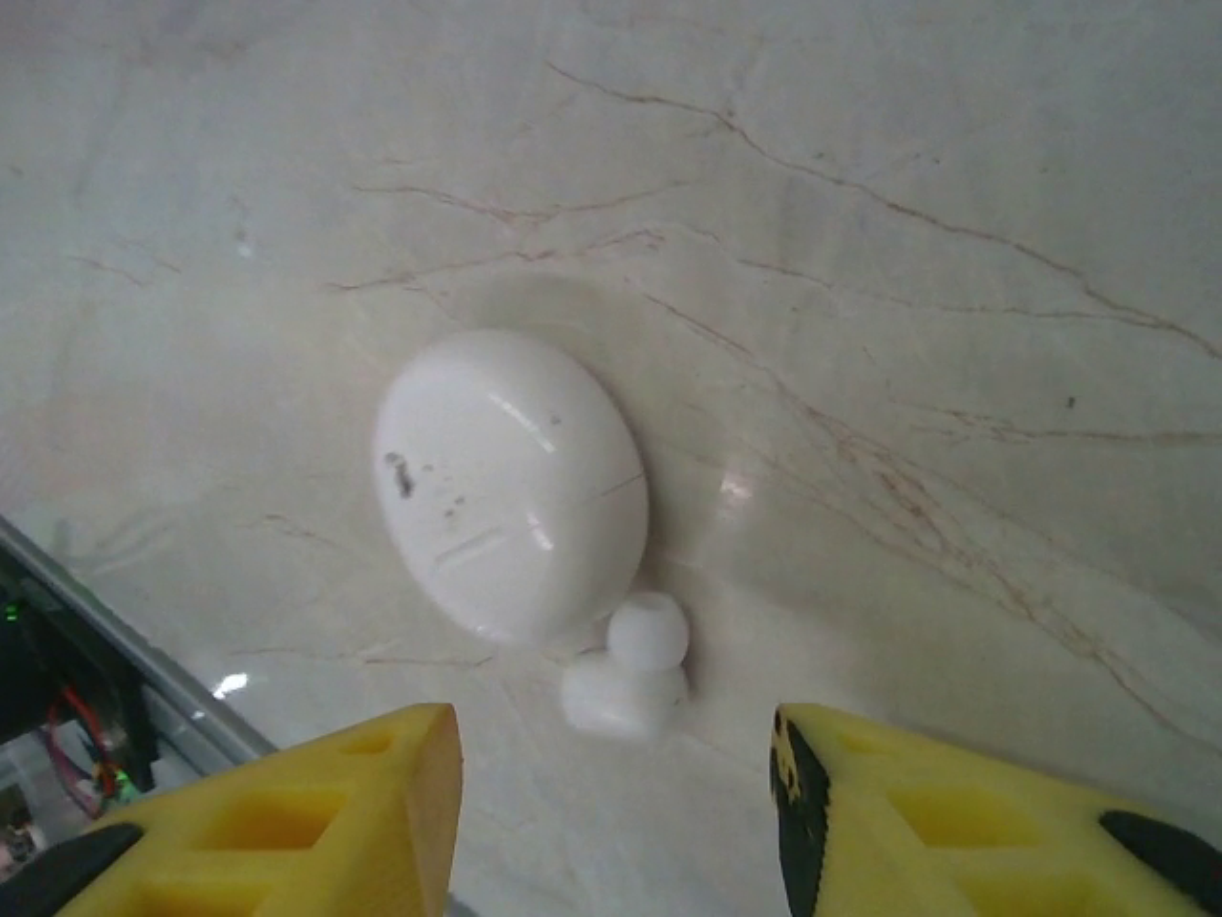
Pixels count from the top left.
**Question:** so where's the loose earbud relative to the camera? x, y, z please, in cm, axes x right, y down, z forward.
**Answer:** (0.4, 3.1, 11.3)

